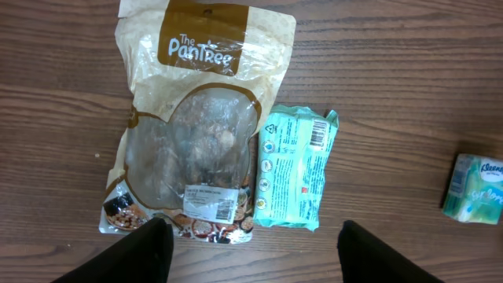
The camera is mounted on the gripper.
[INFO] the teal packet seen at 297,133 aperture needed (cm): 7
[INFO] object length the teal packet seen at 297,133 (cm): 12
